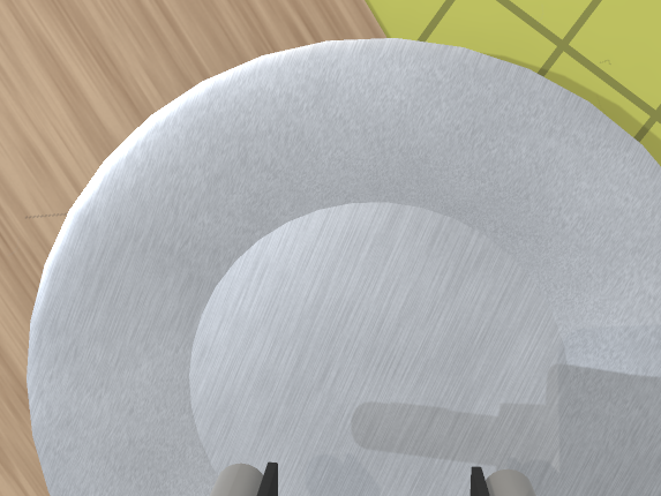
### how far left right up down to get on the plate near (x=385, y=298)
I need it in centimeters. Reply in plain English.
Move 0.3 centimetres right and 3.2 centimetres up.

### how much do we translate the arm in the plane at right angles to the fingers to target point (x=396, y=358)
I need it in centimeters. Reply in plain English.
Shift 0.5 centimetres right and 1.6 centimetres up.

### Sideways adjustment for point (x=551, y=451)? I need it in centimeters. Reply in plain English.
I'd say 4.5 centimetres right.

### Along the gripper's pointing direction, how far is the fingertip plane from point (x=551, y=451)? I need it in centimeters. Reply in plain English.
Roughly 3.2 centimetres ahead of the tips.

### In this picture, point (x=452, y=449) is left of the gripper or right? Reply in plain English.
For point (x=452, y=449), it's right.

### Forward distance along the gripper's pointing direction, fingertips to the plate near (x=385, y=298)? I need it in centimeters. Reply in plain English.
3.5 centimetres more.

